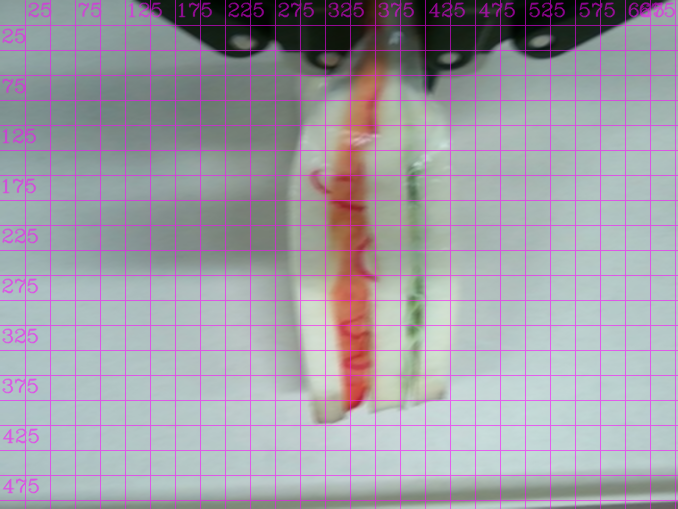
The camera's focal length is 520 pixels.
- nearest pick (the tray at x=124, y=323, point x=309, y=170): Point x=309, y=170
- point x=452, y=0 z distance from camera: 9cm
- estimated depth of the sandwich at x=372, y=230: 12cm
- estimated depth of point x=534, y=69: 23cm
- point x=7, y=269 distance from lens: 22cm
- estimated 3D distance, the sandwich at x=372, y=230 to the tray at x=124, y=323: 14cm
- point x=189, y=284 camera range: 22cm
